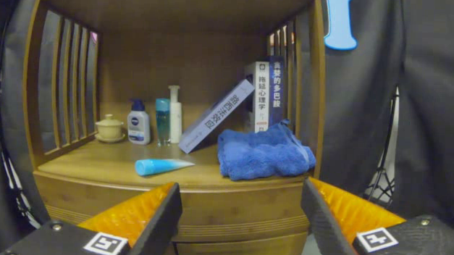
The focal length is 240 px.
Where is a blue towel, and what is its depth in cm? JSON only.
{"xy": [263, 154], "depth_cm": 39.1}
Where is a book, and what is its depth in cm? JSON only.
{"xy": [222, 109], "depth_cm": 55.8}
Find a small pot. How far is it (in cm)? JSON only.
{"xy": [109, 132], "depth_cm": 56.5}
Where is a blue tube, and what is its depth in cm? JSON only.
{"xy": [151, 166], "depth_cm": 37.7}
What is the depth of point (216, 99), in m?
0.716
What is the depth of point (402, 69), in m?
0.969
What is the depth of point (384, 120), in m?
0.967
